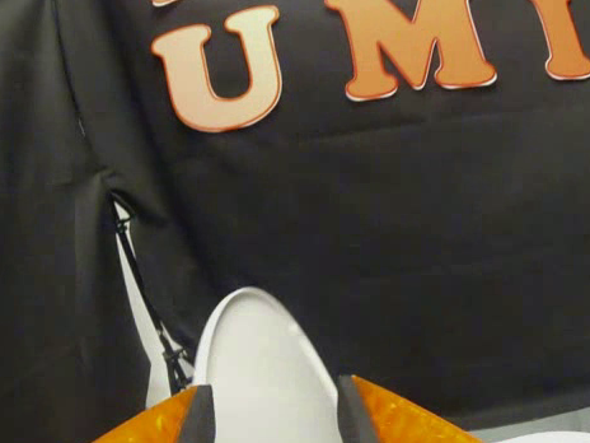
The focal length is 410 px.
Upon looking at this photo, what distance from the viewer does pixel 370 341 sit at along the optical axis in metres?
1.259

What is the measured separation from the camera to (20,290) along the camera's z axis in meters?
0.807

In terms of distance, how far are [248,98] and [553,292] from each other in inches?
44.71

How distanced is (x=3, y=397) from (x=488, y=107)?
145.4 cm

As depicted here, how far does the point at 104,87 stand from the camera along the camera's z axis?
3.499ft

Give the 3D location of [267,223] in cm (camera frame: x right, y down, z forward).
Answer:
(-7.8, 0.6, 117.0)

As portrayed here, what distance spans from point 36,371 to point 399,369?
1.110m

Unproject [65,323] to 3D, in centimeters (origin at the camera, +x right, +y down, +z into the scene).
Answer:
(-60.9, 32.1, 94.2)

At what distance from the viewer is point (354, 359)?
50.94 inches

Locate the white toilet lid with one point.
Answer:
(258,382)

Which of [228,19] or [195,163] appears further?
[195,163]

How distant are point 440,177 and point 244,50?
64.6cm

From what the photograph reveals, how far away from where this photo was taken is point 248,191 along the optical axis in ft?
3.749

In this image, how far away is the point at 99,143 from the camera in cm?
110.9

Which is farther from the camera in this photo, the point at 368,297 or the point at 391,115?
the point at 368,297

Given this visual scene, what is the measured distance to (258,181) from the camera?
1120 mm

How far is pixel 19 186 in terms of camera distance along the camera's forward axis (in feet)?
2.764
